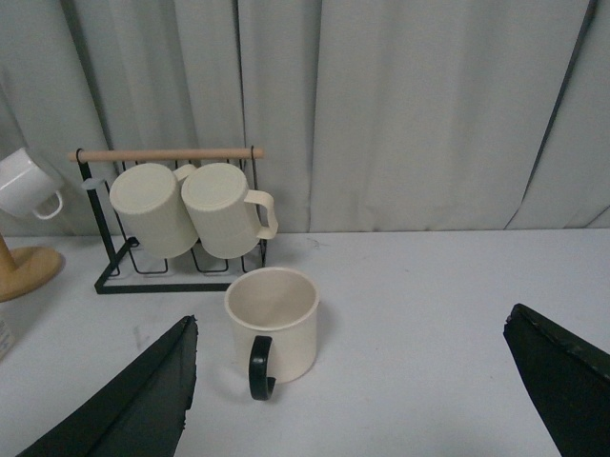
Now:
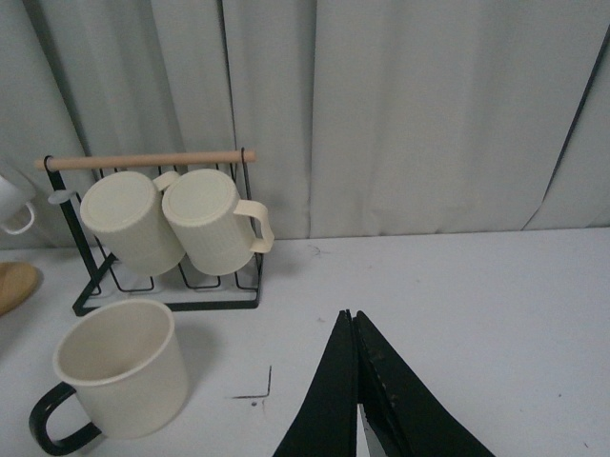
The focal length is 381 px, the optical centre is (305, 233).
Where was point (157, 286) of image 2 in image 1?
[171, 269]
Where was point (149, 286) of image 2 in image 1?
[163, 268]
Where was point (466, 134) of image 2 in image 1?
[452, 139]
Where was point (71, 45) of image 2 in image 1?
[103, 52]
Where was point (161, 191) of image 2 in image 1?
[180, 181]
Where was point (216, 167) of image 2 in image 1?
[228, 162]
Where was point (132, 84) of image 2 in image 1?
[156, 87]
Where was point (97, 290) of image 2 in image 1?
[116, 272]
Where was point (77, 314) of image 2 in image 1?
[98, 292]
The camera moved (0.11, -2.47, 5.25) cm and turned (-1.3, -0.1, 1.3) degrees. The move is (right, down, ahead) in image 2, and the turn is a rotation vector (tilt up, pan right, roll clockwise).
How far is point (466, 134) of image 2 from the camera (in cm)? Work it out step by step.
Same point in image 1: (452, 139)
Lens distortion: small
Corrected for the turn = (452, 139) rotated by (1.3, 0.1, -1.3) degrees = (451, 126)
Shift in x = 451 - 466 = -15 px
Pixels from centre = 451 - 305 = 146 px
Depth = (focal length × move right - pixels from centre × move ahead) / shift = (381 × 0.11 - 146 × 5.25) / (-15) = (41.91 - 766.5) / (-15) = -724.59 / (-15) = 48.3 cm
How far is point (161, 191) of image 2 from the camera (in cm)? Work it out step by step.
Same point in image 1: (180, 181)
Lens distortion: small
Corrected for the turn = (180, 181) rotated by (1.3, 0.1, -1.3) degrees = (179, 175)
Shift in x = 179 - 161 = 18 px
Pixels from centre = 179 - 305 = -126 px
Depth = (focal length × move right - pixels from centre × move ahead) / shift = (381 × 0.11 - (-126) × 5.25) / 18 = (41.91 - (-661.5)) / 18 = 703.41 / 18 = 39.1 cm
